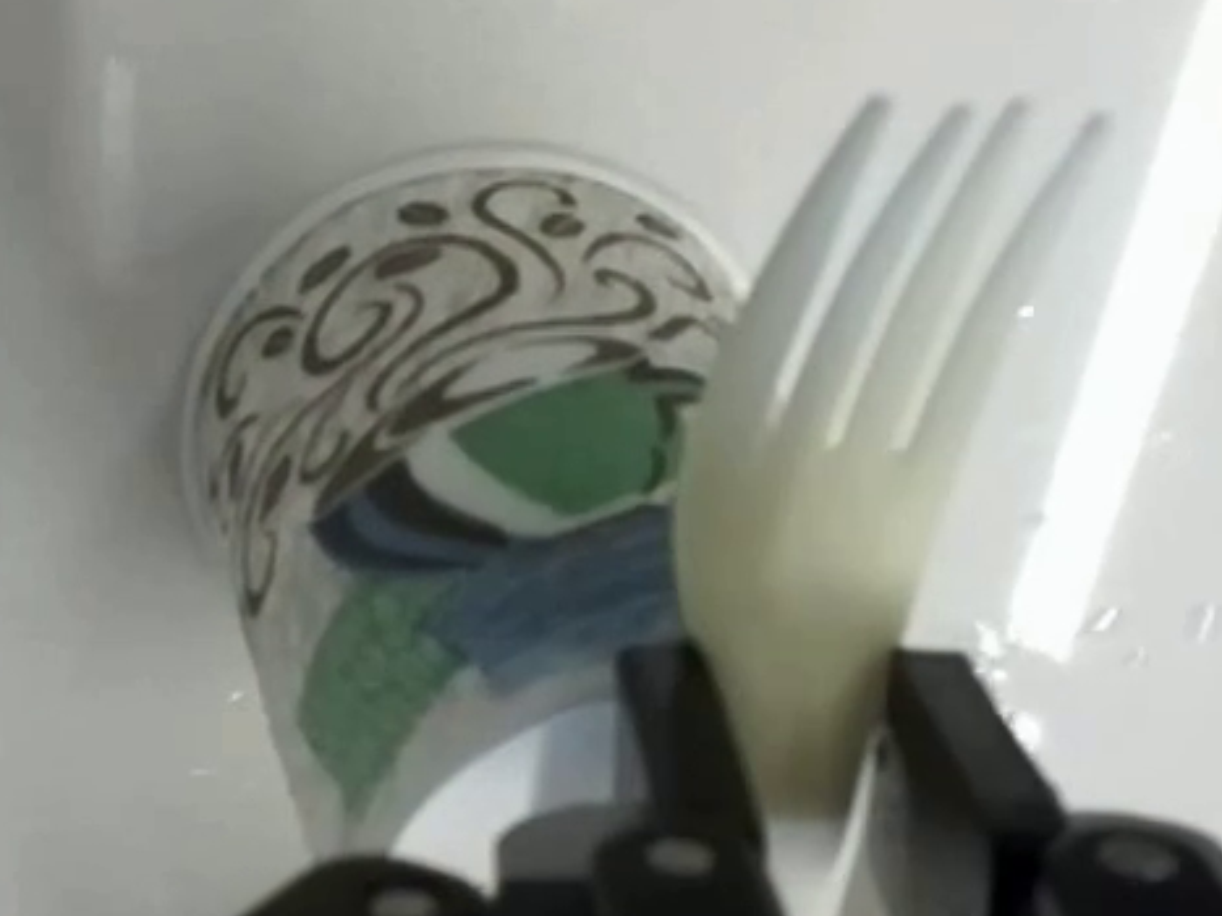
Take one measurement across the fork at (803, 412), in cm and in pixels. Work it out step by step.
Physical span ≈ 2.4 cm
Edge pixels: (712, 376), (955, 472)
Span in pixels = √((955 - 712)² + (472 - 376)²) = 261 px
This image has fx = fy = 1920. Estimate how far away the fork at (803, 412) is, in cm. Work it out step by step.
Depth = focal length · physical span / span in pixels = 1920 · 2.4 / 261 = 17.7 cm
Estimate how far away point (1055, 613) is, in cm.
31.9
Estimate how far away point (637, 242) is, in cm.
26.0
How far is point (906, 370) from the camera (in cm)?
17.2
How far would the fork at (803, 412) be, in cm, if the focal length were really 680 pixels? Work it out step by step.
Depth = focal length · physical span / span in pixels = 680 · 2.4 / 261 = 6.3 cm
